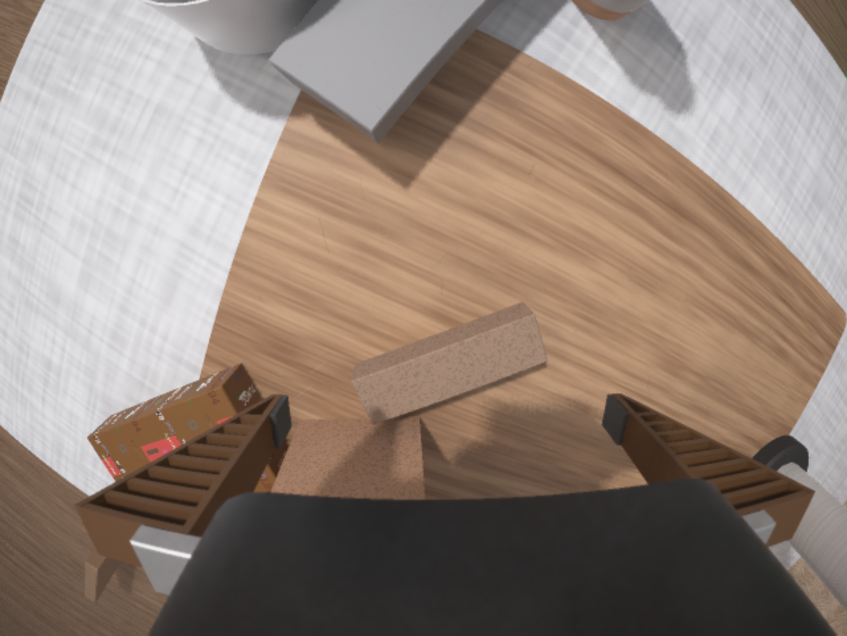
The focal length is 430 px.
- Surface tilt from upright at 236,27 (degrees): 0
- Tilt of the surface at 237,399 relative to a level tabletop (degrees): 89
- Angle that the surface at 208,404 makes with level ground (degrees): 0
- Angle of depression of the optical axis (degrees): 73
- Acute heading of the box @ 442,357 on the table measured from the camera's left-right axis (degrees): 21
